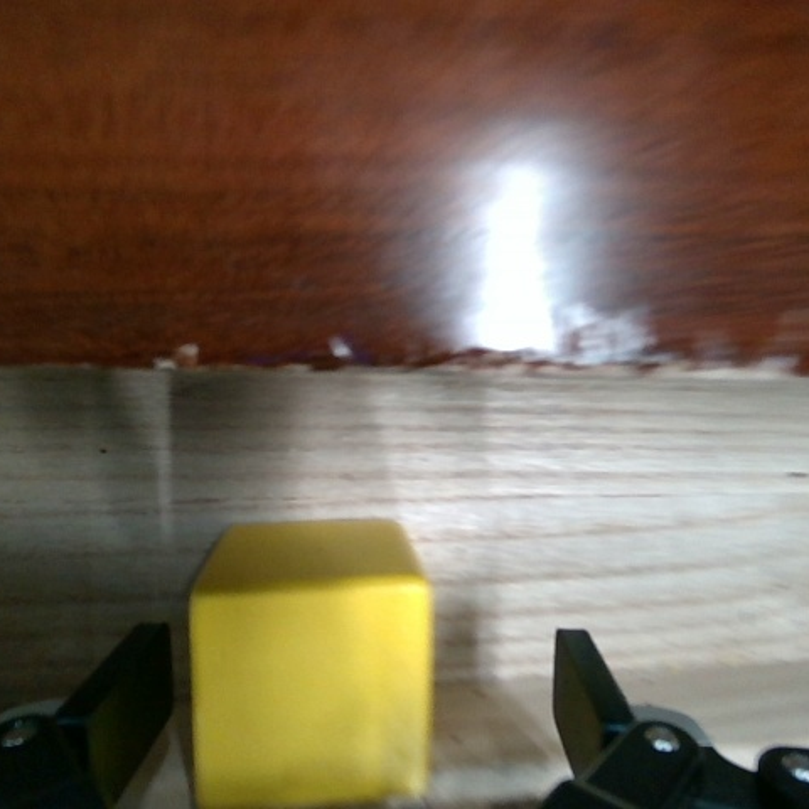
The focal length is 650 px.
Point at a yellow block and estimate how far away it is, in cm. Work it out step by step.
Position in the image: (312, 624)
Opposite edges: (193, 667), (432, 659)
Apparent size = √((432 - 193)² + (667 - 659)²) = 239 px
True size ≈ 4.7 cm
Distance from the camera = focal length · true size / apparent size = 650 · 4.7 / 239 = 12.8 cm
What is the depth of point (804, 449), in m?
0.20
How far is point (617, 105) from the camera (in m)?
0.09
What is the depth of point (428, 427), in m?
0.18
